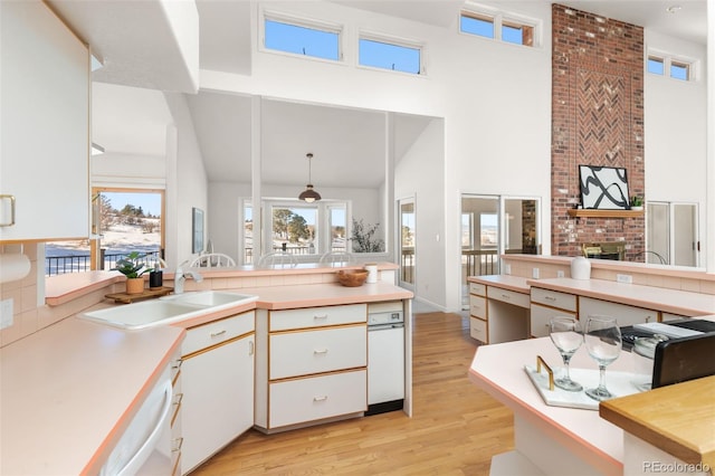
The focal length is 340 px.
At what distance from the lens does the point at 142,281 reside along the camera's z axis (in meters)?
2.11

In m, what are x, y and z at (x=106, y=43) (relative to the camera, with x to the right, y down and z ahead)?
(-0.99, -0.77, 1.33)

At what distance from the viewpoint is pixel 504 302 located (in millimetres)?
3574

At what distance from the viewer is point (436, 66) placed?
17.4 ft

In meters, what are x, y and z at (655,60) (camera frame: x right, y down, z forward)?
(6.04, -3.59, 6.88)

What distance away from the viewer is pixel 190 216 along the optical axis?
5.11 metres

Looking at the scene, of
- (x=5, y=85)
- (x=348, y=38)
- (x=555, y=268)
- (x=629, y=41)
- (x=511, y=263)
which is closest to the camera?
(x=5, y=85)

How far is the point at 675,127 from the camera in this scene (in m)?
6.84

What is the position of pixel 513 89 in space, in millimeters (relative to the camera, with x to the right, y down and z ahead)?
(2600, -2469, 5656)

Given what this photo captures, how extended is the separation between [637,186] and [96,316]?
8264mm

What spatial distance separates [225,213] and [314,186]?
2044mm

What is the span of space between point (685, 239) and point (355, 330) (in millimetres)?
8377

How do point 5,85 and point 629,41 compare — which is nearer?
point 5,85

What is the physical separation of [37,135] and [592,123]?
742 cm

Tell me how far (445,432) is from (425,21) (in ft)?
17.8

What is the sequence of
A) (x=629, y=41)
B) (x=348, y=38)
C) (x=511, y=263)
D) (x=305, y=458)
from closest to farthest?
(x=305, y=458)
(x=511, y=263)
(x=348, y=38)
(x=629, y=41)

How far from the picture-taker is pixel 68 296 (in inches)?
64.7

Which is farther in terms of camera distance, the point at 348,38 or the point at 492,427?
the point at 348,38

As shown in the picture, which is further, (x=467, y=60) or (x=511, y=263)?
(x=467, y=60)

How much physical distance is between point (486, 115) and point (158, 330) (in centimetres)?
556

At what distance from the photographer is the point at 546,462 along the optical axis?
1103 millimetres

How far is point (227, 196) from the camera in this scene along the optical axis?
682 cm

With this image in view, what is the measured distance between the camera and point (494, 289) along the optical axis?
142 inches
